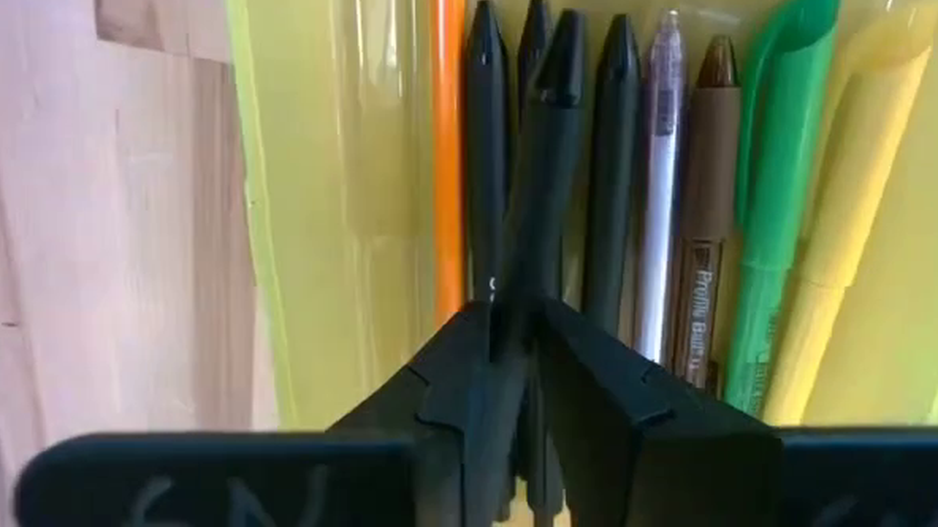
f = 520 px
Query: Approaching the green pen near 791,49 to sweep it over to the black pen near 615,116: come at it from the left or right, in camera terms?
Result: right
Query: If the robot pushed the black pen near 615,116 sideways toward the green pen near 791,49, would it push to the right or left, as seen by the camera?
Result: right
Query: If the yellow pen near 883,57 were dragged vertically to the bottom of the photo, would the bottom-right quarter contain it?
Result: yes
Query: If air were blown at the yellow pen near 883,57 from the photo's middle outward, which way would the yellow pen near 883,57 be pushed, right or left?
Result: right
